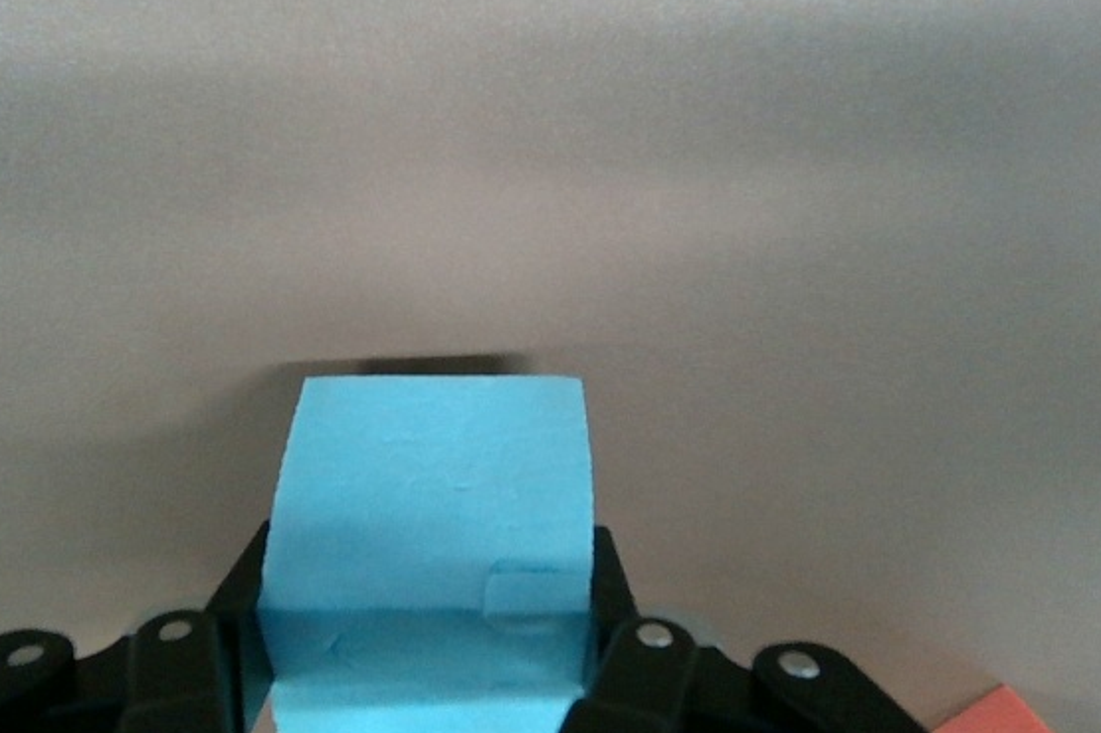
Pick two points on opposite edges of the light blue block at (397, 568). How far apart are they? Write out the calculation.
Actual span ≈ 5.4 cm
Edge pixels: (264, 568), (591, 568)
Span in the image = 591 - 264 = 327 px
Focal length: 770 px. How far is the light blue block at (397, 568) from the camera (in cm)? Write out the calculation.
Distance from the camera = focal length * actual span / span in the image = 770 * 5.4 / 327 = 12.7 cm
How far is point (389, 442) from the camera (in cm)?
14.8
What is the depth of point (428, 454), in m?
0.145
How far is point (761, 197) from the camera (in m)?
0.179
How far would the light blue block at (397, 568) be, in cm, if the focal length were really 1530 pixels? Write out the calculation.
Distance from the camera = focal length * actual span / span in the image = 1530 * 5.4 / 327 = 25.3 cm
